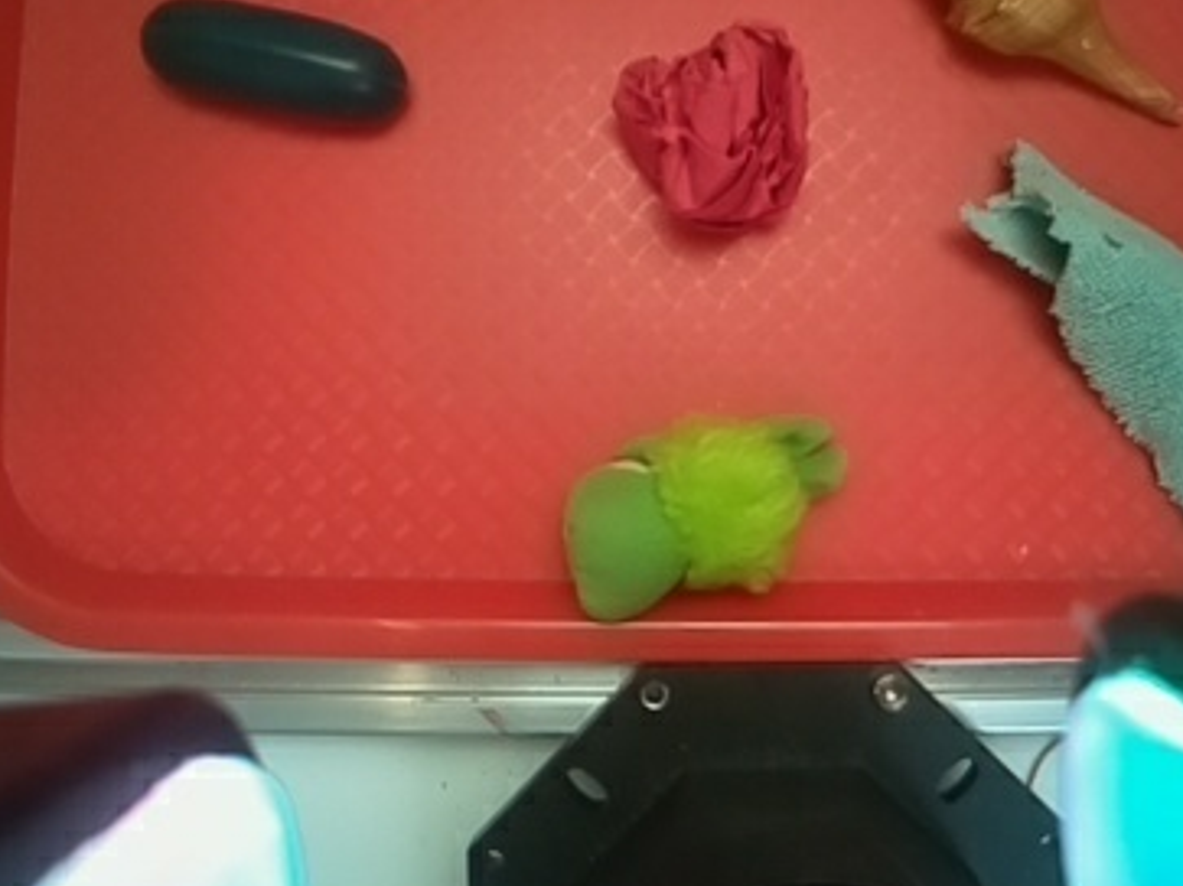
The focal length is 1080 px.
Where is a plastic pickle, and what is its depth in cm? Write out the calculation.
Position in the image: (275, 66)
Edges: (141, 32), (408, 93)
Size in the image = √((408 - 141)² + (93 - 32)²) = 274 px
Real size ≈ 7.3 cm
Distance = focal length × real size / size in the image = 1080 × 7.3 / 274 = 28.8 cm
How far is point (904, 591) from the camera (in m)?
0.28
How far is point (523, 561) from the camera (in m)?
0.28
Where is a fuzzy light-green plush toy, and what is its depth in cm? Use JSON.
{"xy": [695, 513], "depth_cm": 25.5}
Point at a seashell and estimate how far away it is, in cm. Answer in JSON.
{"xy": [1044, 17], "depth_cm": 28.3}
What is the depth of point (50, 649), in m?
0.28
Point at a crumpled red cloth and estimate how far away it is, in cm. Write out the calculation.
Position in the image: (715, 128)
Edges: (691, 50), (757, 231)
Size in the image = √((757 - 691)² + (231 - 50)²) = 193 px
Real size ≈ 5.0 cm
Distance = focal length × real size / size in the image = 1080 × 5.0 / 193 = 28.0 cm
